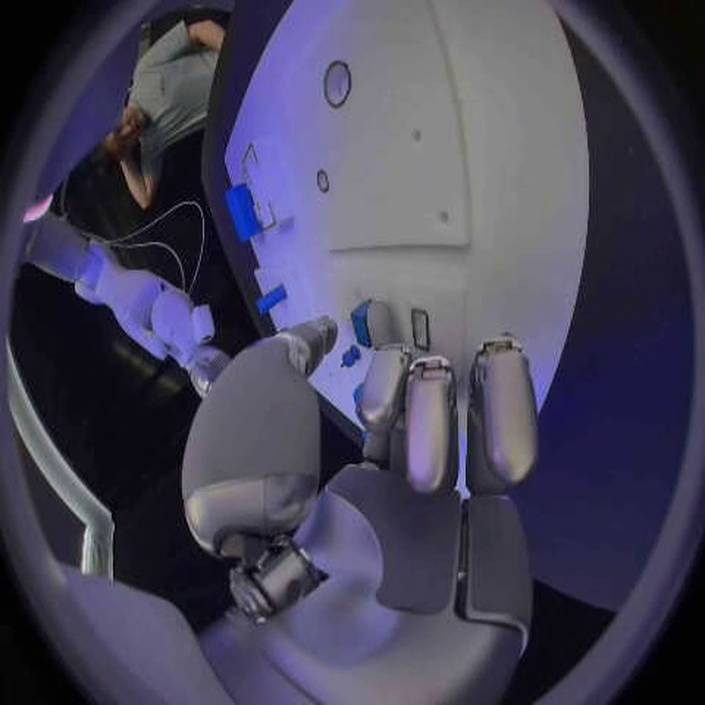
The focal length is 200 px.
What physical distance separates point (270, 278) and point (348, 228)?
185mm

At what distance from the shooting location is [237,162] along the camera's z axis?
7.50 inches

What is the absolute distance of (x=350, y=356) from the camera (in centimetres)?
19.6

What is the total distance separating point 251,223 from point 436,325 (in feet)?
0.78

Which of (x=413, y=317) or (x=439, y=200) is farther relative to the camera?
(x=413, y=317)

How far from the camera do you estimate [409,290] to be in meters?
0.11

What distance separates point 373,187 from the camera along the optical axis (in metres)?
0.09

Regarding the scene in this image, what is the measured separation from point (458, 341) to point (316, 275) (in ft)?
0.44

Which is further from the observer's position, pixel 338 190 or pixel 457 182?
pixel 338 190

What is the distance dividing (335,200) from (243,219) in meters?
0.16

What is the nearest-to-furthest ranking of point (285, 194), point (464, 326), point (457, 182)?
1. point (457, 182)
2. point (464, 326)
3. point (285, 194)

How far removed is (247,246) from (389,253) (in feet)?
1.06

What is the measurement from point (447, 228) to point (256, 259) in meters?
0.34

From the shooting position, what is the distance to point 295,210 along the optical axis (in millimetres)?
155

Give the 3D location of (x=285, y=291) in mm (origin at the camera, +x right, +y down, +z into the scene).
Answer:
(-87, -61, 234)

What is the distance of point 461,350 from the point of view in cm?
10.3

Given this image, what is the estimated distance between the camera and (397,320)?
0.13 meters

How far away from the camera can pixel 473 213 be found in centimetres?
7.0

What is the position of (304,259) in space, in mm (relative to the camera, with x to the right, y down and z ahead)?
(-50, -73, 183)

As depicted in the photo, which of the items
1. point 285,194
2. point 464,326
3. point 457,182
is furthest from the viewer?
point 285,194

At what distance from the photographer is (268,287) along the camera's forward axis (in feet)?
0.93

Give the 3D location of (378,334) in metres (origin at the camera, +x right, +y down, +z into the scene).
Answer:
(0.014, -0.009, 0.125)

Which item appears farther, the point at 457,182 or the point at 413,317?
the point at 413,317
